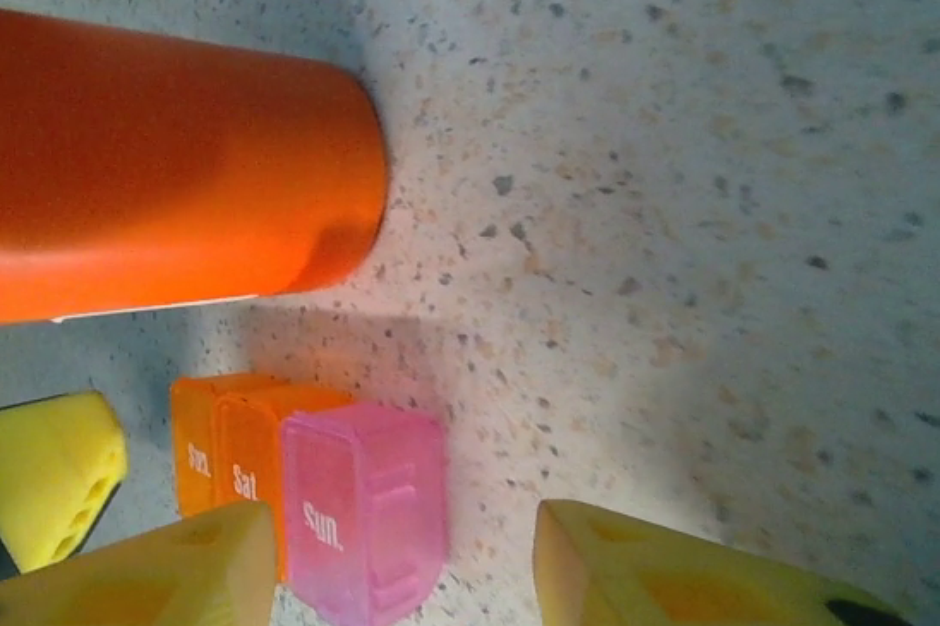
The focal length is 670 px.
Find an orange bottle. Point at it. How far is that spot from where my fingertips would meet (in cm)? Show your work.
Where the fingertips would meet: pixel (403, 534), depth ~ 9.3 cm
Orange bottle: pixel (45, 167), depth ~ 9.8 cm
Ahead = object depth - fingertip depth = 9.8 - 9.3 = 0.5 cm
Right of the fingertips ~ -5.2 cm
Down from the fingertips ~ -5.2 cm
Total distance = sqrt(ahead**2 + right**2 + down**2) = sqrt(0.5**2 + (-5.2)**2 + (-5.2)**2) = 7.4 cm
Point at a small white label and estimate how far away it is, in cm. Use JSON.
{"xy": [325, 527], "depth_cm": 12.8}
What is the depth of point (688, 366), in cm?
9.5
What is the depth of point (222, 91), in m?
0.12
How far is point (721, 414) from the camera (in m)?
0.09
